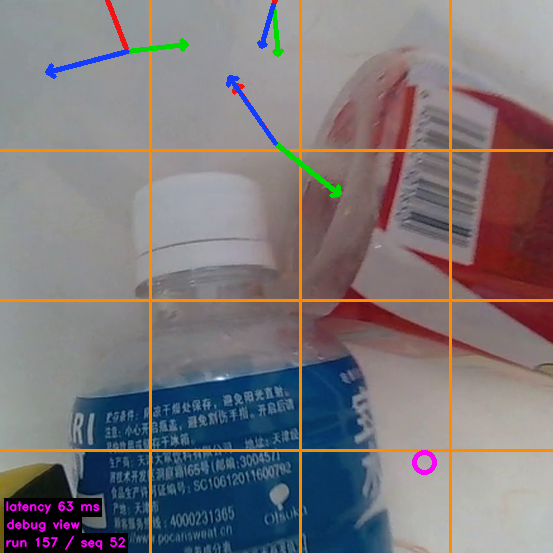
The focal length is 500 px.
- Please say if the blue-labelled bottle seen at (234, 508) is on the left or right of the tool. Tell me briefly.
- Looks like left.
